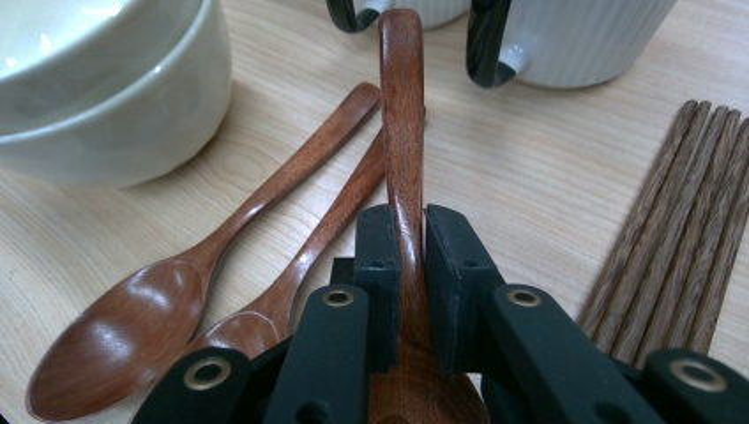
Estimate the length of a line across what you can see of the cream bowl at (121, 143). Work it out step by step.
Physical size ≈ 8.4 cm
Edge pixels: (46, 179), (228, 57)
Apparent size = √((228 − 46)² + (179 − 57)²) = 219 px
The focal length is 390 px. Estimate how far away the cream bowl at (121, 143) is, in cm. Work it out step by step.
Distance from the camera = focal length × physical size ÷ apparent size = 390 × 8.4 ÷ 219 = 15.0 cm
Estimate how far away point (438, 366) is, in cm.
8.3
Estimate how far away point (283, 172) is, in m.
0.17
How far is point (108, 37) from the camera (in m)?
0.11
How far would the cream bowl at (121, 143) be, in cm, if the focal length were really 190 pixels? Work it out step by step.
Distance from the camera = focal length × physical size ÷ apparent size = 190 × 8.4 ÷ 219 = 7.3 cm
